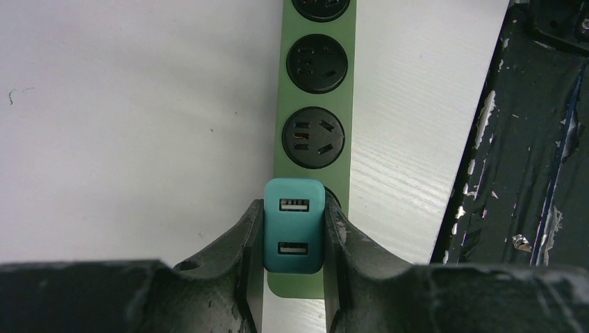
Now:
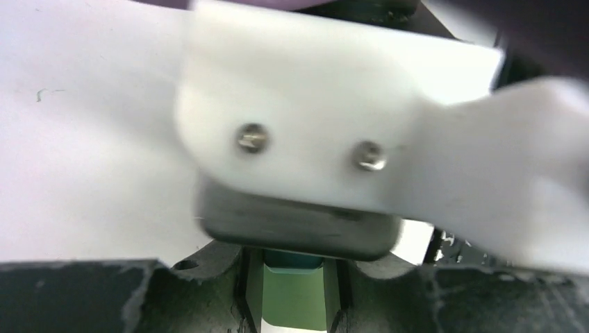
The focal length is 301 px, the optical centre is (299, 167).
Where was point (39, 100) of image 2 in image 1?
[12, 103]
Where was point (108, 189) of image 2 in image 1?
[102, 187]
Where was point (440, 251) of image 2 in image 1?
[462, 208]
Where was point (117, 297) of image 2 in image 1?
on the gripper
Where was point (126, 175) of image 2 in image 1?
[116, 170]
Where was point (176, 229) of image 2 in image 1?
[175, 219]
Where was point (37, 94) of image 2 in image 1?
[8, 96]
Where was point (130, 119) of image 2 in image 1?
[109, 109]
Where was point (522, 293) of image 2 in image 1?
on the gripper
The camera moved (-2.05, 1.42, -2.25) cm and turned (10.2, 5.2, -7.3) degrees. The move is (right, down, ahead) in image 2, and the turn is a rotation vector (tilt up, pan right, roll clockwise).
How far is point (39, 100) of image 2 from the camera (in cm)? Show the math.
In image 1: (12, 103)
Lens distortion: small
Without the rotation = (12, 103) rotated by (-10.2, -5.2, 7.3) degrees = (-26, 114)
Shift in x = -26 - 39 = -65 px
Pixels from centre = -26 - 299 = -325 px
Depth = (focal length * move right - pixels from centre * move ahead) / shift = (301 * (-2.05) - (-325) * (-2.25)) / (-65) = (-617.05 - 731.25) / (-65) = -1348.3 / (-65) = 20.7 cm
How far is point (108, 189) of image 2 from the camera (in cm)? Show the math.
In image 1: (102, 187)
Lens distortion: small
Without the rotation = (102, 187) rotated by (-10.2, -5.2, 7.3) degrees = (51, 215)
Shift in x = 51 - 108 = -57 px
Pixels from centre = 51 - 299 = -248 px
Depth = (focal length * move right - pixels from centre * move ahead) / shift = (301 * (-2.05) - (-248) * (-2.25)) / (-57) = (-617.05 - 558) / (-57) = -1175.05 / (-57) = 20.6 cm
